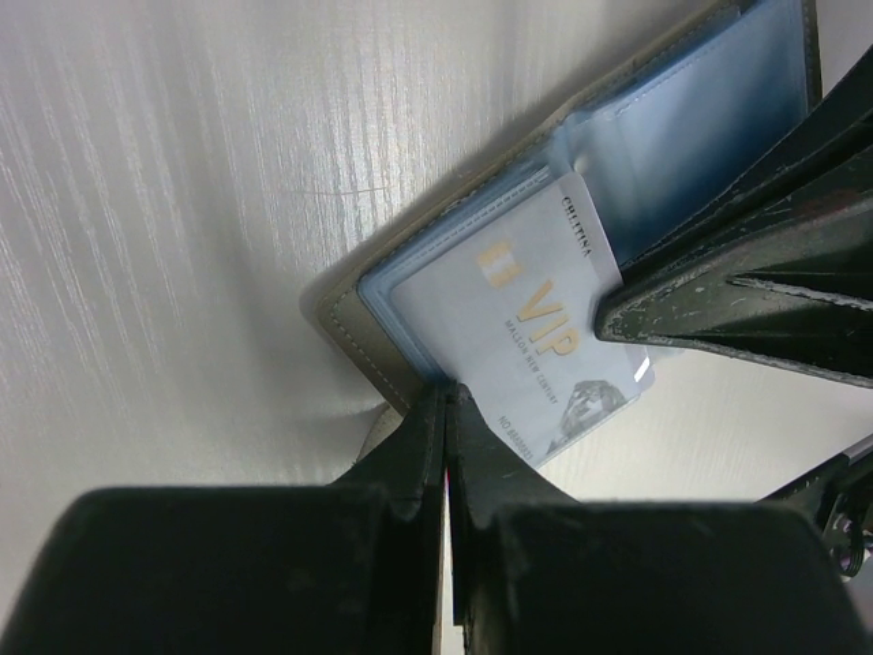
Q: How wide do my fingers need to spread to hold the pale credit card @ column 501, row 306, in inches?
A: 2.1 inches
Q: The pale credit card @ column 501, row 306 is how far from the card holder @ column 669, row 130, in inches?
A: 2.5 inches
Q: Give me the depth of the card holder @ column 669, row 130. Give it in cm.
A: 13.9 centimetres
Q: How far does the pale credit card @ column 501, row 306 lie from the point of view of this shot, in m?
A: 0.139 metres
